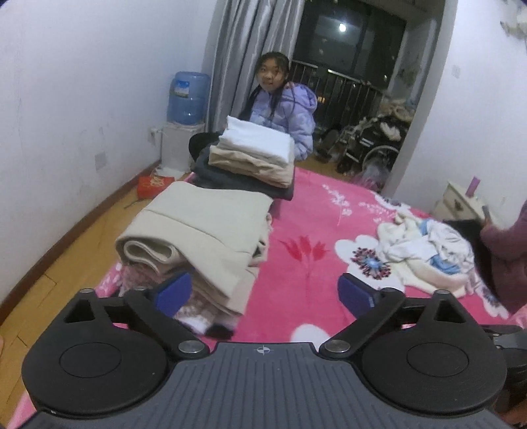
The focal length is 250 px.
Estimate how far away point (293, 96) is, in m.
1.157
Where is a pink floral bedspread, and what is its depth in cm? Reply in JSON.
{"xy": [293, 303], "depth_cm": 46.5}
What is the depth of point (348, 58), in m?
2.676
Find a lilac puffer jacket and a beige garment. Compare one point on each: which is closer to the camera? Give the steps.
Lilac puffer jacket: at (293, 116), depth ≈ 117.5 cm
Beige garment: at (235, 161), depth ≈ 61.3 cm
Depths: 61.3 < 117.5
Closer: beige garment
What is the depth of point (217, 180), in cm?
62.9
